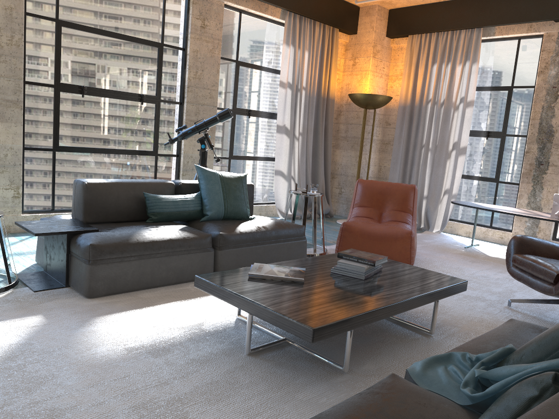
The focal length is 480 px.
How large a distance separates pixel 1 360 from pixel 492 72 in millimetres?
6500

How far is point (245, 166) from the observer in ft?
21.8

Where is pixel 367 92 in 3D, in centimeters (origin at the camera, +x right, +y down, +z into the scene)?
(132, -176, 729)

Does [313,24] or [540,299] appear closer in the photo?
[540,299]

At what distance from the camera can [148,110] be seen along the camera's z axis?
217 inches

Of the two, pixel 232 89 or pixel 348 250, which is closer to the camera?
pixel 348 250

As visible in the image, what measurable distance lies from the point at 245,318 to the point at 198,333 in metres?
0.32

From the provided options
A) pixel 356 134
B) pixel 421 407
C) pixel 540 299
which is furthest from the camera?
pixel 356 134

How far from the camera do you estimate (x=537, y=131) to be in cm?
607

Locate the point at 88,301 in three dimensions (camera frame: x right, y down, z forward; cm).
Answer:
(-120, 58, 303)

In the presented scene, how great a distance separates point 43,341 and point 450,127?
580 cm

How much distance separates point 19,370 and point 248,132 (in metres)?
4.83

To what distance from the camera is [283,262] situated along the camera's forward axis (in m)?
3.18

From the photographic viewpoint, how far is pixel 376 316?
242cm

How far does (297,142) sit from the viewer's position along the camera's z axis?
22.4 ft

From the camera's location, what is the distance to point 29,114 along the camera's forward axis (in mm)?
4655

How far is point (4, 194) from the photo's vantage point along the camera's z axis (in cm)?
455

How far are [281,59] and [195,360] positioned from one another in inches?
208

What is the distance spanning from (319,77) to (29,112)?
13.1 ft

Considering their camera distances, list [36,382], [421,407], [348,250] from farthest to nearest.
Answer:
[348,250]
[36,382]
[421,407]

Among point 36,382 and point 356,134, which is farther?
point 356,134

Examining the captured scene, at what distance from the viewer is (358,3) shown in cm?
637

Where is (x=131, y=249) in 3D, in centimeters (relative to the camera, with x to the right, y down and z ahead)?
(-99, 26, 323)
